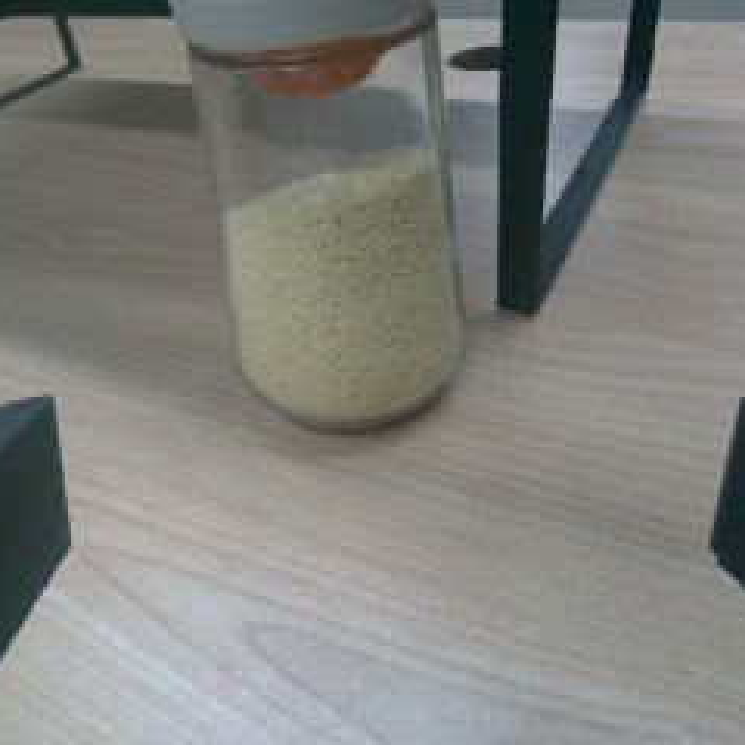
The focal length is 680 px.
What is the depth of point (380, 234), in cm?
14.7
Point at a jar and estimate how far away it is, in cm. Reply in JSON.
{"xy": [318, 85], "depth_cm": 12.9}
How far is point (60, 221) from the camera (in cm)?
30.6
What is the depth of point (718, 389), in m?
0.182
